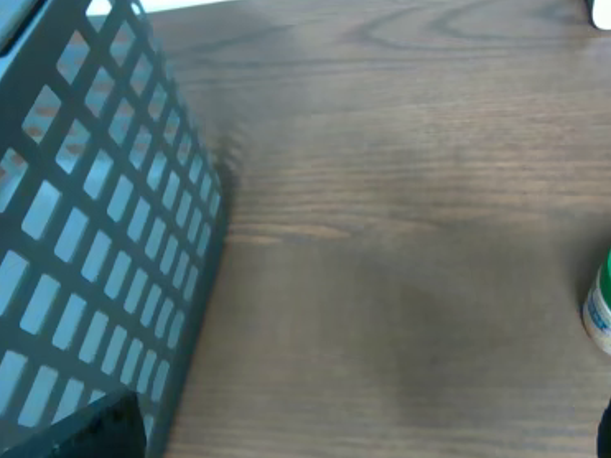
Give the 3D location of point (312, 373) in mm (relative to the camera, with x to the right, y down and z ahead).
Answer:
(6, 107, 401)

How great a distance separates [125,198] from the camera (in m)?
0.316

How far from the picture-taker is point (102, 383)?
1.009ft

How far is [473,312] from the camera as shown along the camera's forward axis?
389 millimetres

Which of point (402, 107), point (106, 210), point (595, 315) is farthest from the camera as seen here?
point (402, 107)

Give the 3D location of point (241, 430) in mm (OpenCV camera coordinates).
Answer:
(-45, 146, 394)

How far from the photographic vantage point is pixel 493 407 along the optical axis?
0.352 metres

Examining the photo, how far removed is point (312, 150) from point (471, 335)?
0.229 metres

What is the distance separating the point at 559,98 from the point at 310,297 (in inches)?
11.32

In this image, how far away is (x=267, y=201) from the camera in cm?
49.1

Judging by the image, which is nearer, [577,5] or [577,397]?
[577,397]

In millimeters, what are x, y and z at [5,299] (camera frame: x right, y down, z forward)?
(-123, 29, 237)

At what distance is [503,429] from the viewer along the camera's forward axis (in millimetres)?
344

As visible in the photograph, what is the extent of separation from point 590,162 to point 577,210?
49mm

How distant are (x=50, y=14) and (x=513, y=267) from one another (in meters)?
0.333

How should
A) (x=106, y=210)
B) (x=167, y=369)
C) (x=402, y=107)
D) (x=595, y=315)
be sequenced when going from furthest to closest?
(x=402, y=107), (x=167, y=369), (x=595, y=315), (x=106, y=210)

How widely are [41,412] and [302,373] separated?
18.7 centimetres

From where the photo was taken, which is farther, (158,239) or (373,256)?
(373,256)

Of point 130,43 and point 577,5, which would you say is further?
point 577,5

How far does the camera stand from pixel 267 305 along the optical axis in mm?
439

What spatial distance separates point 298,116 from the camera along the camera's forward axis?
21.05 inches

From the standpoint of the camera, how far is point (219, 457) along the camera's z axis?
0.389 m

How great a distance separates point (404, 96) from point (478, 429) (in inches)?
12.24
